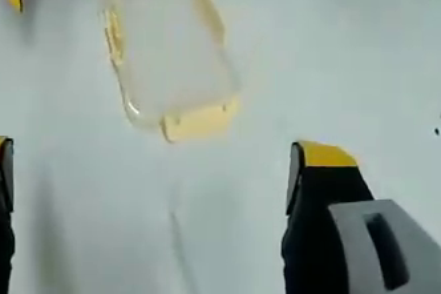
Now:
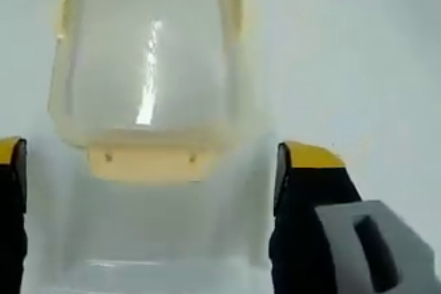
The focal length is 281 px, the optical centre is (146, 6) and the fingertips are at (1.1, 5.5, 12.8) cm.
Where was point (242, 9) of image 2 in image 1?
[222, 28]
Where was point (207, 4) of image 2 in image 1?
[201, 30]
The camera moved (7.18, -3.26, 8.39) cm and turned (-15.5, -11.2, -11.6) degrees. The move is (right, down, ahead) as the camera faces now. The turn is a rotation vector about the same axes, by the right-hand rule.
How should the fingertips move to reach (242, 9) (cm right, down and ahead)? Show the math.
Match in image 1: (222, 28)
Lens distortion: small
Without the rotation = (222, 28) rotated by (15.5, 11.2, 11.6) degrees = (287, -27)
Disparity in x = 287 - 242 = 45 px
Pixels from centre = 287 - 146 = 141 px
Depth = (focal length * move right - pixels from centre * move ahead) / disparity = (281 * 7.18 - 141 * 8.39) / 45 = (2017.58 - 1182.99) / 45 = 834.59 / 45 = 18.5 cm
Right of the camera ≈ 6.6 cm
Down from the camera ≈ 0.2 cm
Offset = (right, down, depth) - fingertips = (6.6, 0.2, 18.5) - (1.1, 5.5, 12.8) = (5.5, -5.3, 5.7) cm
Between the fingers? no
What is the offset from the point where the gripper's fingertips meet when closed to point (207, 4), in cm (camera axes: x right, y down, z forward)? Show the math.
Match in image 1: (201, 30)
Lens distortion: small
Without the rotation = (201, 30) rotated by (15.5, 11.2, 11.6) degrees = (263, -30)
Disparity in x = 263 - 207 = 56 px
Pixels from centre = 263 - 146 = 117 px
Depth = (focal length * move right - pixels from centre * move ahead) / disparity = (281 * 7.18 - 117 * 8.39) / 56 = (2017.58 - 981.63) / 56 = 1035.95 / 56 = 18.5 cm
Right of the camera ≈ 4.2 cm
Down from the camera ≈ -0.2 cm
Offset = (right, down, depth) - fingertips = (4.2, -0.2, 18.5) - (1.1, 5.5, 12.8) = (3.1, -5.7, 5.7) cm
Between the fingers? no
